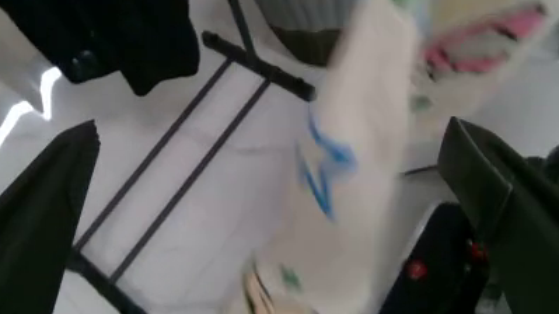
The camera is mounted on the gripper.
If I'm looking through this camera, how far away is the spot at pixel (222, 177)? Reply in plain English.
Roughly 1.2 metres from the viewpoint.
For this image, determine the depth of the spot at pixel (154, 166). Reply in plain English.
Roughly 1.2 metres from the viewpoint.
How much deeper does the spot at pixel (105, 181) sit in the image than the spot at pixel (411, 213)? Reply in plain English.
The spot at pixel (105, 181) is farther by 0.4 metres.
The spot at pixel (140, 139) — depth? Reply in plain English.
Approximately 1.3 metres.
